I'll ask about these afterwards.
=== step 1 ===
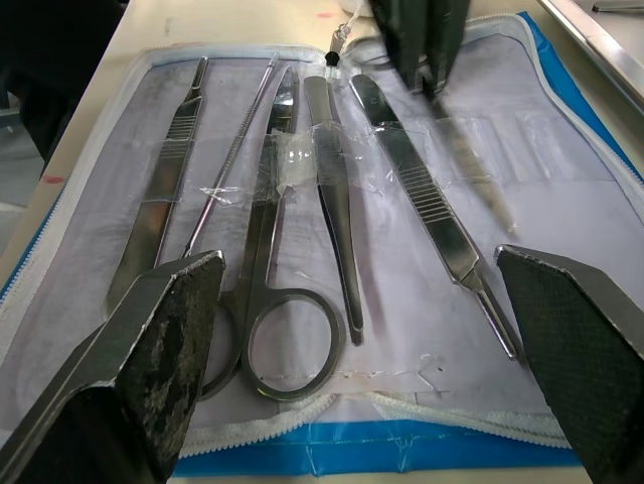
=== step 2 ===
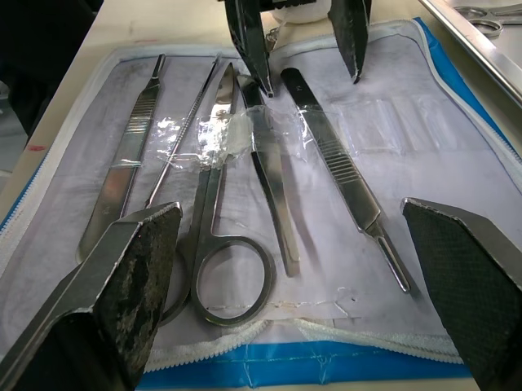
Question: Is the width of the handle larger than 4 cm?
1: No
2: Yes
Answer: 1

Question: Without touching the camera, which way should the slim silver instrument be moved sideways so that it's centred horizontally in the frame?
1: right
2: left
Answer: 2

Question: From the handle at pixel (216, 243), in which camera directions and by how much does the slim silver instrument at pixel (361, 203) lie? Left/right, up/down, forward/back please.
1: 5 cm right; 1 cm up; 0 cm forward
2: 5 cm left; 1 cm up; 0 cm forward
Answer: 1

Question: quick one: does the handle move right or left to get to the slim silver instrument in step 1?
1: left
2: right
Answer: 2

